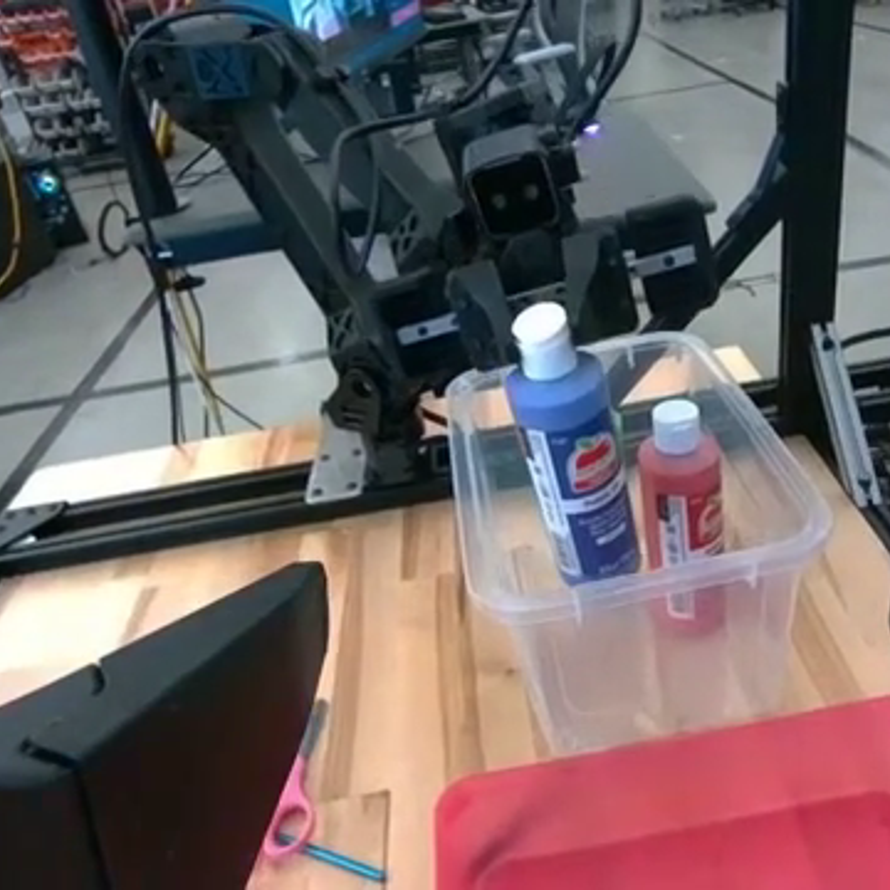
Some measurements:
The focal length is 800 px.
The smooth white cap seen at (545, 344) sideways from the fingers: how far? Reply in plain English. The side offset from the fingertips to the smooth white cap seen at (545, 344) works out to 1.0 centimetres left.
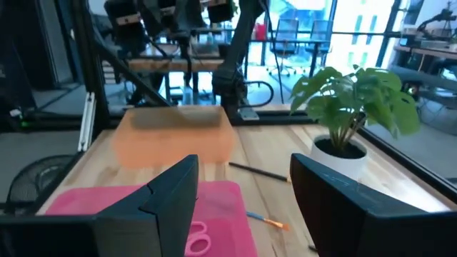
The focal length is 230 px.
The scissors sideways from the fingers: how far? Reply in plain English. The side offset from the fingertips to the scissors works out to 5.2 centimetres left.
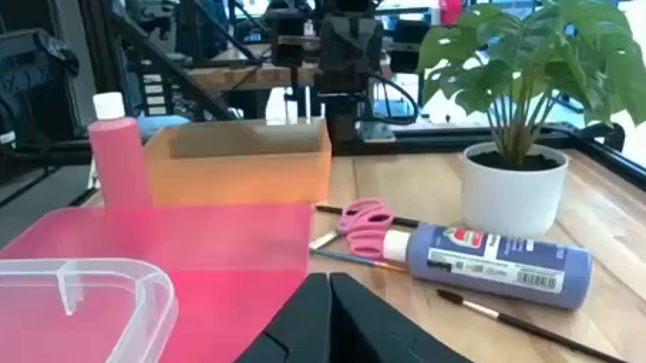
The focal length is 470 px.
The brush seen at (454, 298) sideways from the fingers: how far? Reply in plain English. The side offset from the fingertips to the brush seen at (454, 298) works out to 12.6 centimetres right.
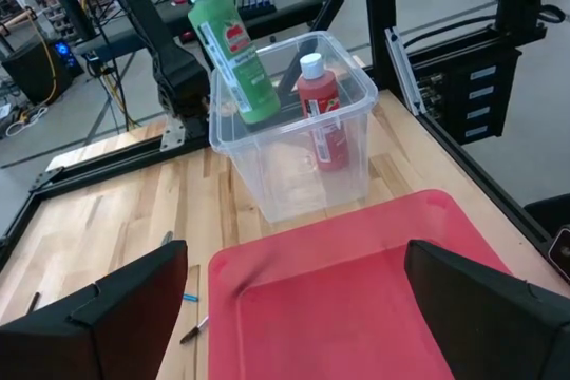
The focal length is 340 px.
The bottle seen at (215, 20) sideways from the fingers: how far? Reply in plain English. The side offset from the fingertips to the bottle seen at (215, 20) works out to 6.3 centimetres left.
